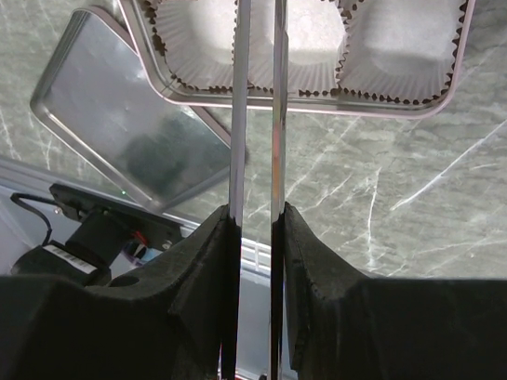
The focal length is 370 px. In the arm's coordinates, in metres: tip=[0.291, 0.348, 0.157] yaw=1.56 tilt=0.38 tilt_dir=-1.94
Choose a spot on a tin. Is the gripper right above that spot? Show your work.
Tin: pixel (300, 107)
Spot straight below the gripper: (321, 92)
Error right in the picture: about -0.009 m
Error up in the picture: about -0.006 m
Picture right, in the arm's axes = (cos(yaw), sin(yaw)) = (cos(1.56), sin(1.56)) = (0.011, 1.000)
Picture up, in the arm's axes = (-sin(yaw), cos(yaw)) = (-1.000, 0.011)
Move = error right * picture right + error up * picture up = -0.009 * (0.011, 1.000) + (-0.006) * (-1.000, 0.011) = (0.006, -0.009) m
Goal = tip + move = (0.291, 0.348) + (0.006, -0.009) = (0.297, 0.339) m
Distance to move = sqrt(0.006^2 + (-0.009)^2) = 0.011 m
Lined up (within 0.02 m)? 0.011 < 0.02, so yes
